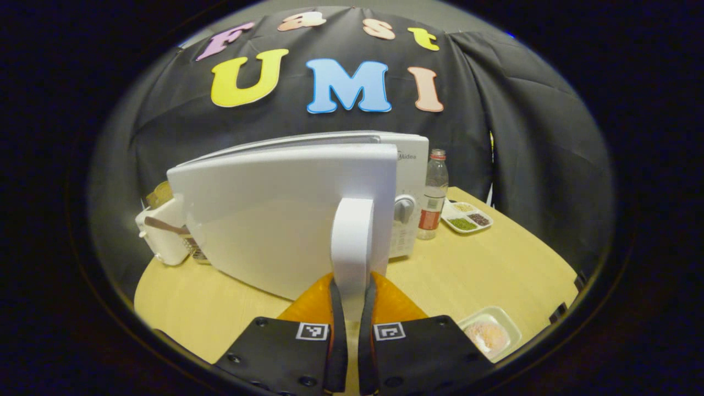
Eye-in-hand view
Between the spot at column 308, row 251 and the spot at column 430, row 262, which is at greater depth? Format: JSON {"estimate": "spot at column 430, row 262"}
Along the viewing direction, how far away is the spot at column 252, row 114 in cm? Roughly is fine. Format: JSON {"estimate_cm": 55}
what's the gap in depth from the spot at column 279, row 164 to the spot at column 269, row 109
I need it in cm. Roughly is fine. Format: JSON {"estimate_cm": 45}
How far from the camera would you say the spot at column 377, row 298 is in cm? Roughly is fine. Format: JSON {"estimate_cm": 10}
